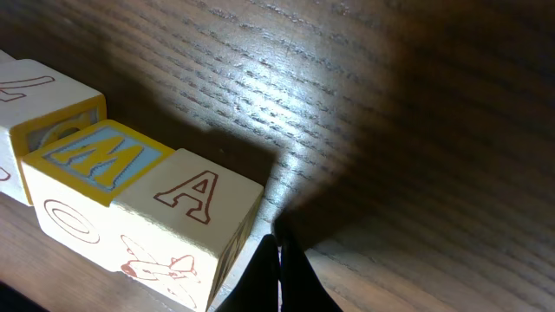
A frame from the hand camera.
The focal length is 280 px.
Measured from the camera, the spot at [248, 171] is 86 millimeters away.
A string stretched from the spot at [298, 106] to the spot at [325, 172] would measure 20 millimeters.
From the viewpoint of this photo, the spot at [405, 164] is 69 millimeters away.
The spot at [302, 139] has a depth from the camera of 75 millimeters.
The camera sees the spot at [94, 79] at a depth of 90 millimeters.
The distance between the lens and the spot at [325, 172] is 77 millimeters.
The depth at the spot at [298, 106] is 71 millimeters.
Straight-line distance, the spot at [94, 79] to the spot at [164, 29]: 35 millimeters.
